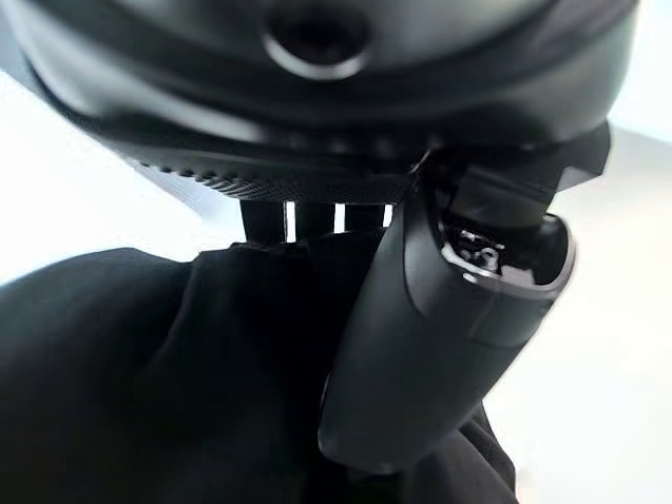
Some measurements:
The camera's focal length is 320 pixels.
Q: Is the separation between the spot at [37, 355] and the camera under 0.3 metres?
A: Yes.
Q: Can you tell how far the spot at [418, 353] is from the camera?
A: 7.5 centimetres.
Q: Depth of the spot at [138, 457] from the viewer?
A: 10.3 centimetres.
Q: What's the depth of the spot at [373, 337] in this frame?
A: 8.1 centimetres.
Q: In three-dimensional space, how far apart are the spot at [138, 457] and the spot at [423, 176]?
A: 12.1 centimetres.
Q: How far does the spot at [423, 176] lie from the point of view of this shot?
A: 6.8 centimetres.
